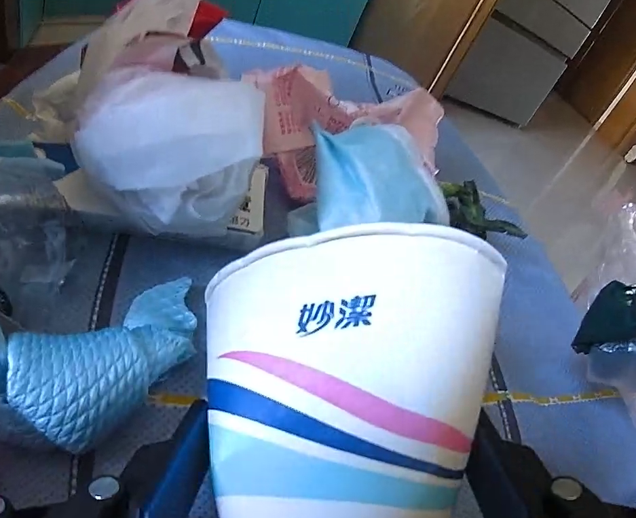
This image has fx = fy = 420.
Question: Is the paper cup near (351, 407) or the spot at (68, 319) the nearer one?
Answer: paper cup near (351, 407)

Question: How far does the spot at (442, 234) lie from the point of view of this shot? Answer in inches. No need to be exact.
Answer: 3

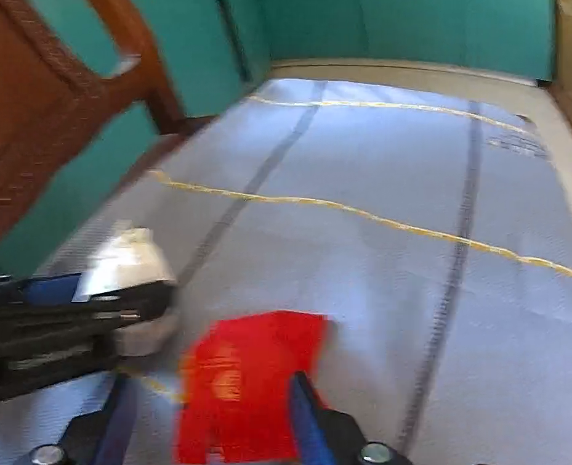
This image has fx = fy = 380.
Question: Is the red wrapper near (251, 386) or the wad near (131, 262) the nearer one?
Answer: red wrapper

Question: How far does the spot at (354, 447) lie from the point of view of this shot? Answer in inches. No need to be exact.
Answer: 3

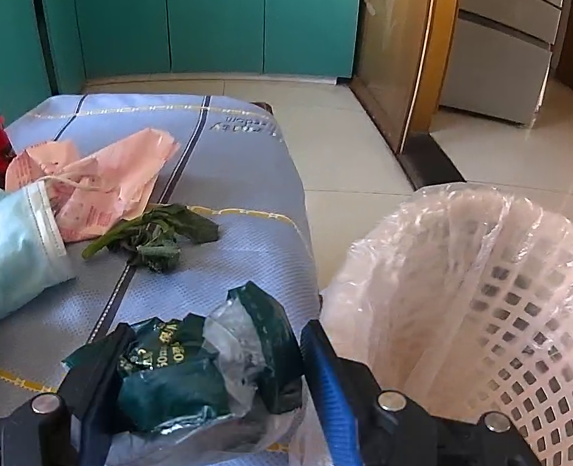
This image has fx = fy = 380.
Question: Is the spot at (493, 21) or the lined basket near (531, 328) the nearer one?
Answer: lined basket near (531, 328)

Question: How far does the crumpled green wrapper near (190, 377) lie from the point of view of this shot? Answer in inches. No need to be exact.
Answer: 3

